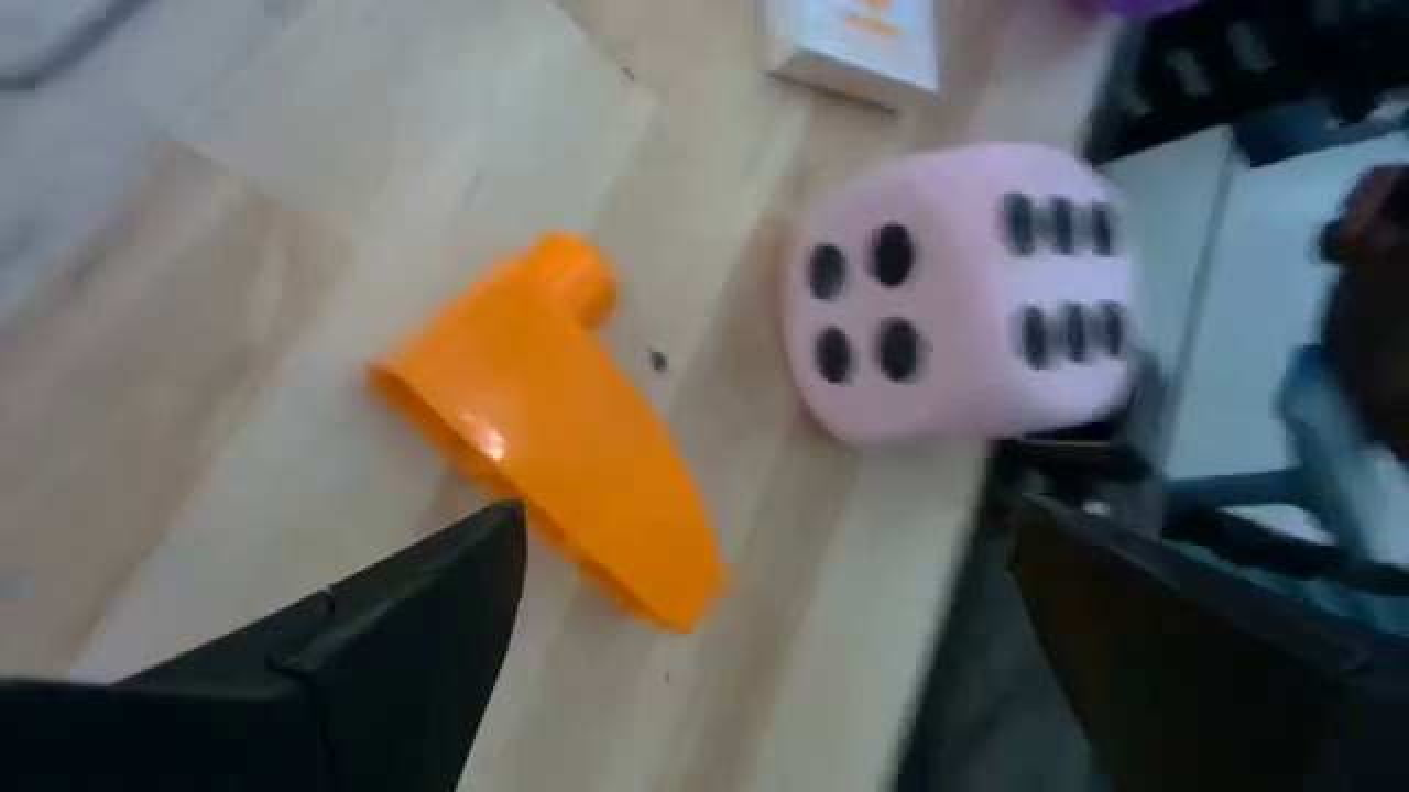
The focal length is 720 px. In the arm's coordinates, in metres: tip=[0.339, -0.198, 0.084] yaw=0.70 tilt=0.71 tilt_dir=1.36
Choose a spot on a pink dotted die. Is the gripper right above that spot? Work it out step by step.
Pink dotted die: at (958, 287)
Where the gripper would land: (599, 502)
Gap right in the picture ≈ 0.078 m
Gap up in the picture ≈ 0.052 m
Picture right, in the arm's axes = (cos(yaw), sin(yaw)) = (cos(0.70), sin(0.70)) = (0.765, 0.644)
Picture up, in the arm's axes = (-sin(yaw), cos(yaw)) = (-0.644, 0.765)
Move = gap right × picture right + gap up × picture up = 0.078 × (0.765, 0.644) + 0.052 × (-0.644, 0.765) = (0.026, 0.090) m
New position = tip + move = (0.339, -0.198) + (0.026, 0.090) = (0.365, -0.108) m
Distance to move = √(0.026² + 0.090²) = 0.094 m
Lined up (within 0.02 m)? 0.094 ≥ 0.02, so no
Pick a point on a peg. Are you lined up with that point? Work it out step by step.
Peg: at (553, 441)
Where the gripper would land: (599, 502)
Gap right in the picture ≈ -0.012 m
Gap up in the picture ≈ 0.014 m
Picture right, in the arm's axes = (cos(yaw), sin(yaw)) = (cos(0.70), sin(0.70)) = (0.765, 0.644)
Picture up, in the arm's axes = (-sin(yaw), cos(yaw)) = (-0.644, 0.765)
Move = gap right × picture right + gap up × picture up = -0.012 × (0.765, 0.644) + 0.014 × (-0.644, 0.765) = (-0.018, 0.003) m
New position = tip + move = (0.339, -0.198) + (-0.018, 0.003) = (0.321, -0.195) m
Distance to move = √((-0.018)² + 0.003²) = 0.018 m
Lined up (within 0.02 m)? 0.018 < 0.02, so yes
